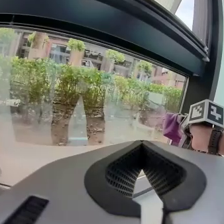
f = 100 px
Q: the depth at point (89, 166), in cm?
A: Approx. 7.2 cm
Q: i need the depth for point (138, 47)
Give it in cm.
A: Approx. 20.8 cm
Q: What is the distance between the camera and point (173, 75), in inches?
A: Approx. 13.3 in
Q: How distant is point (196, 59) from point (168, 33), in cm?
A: Approx. 17.1 cm
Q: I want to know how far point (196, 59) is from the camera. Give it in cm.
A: Approx. 23.3 cm
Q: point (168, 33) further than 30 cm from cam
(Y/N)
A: N
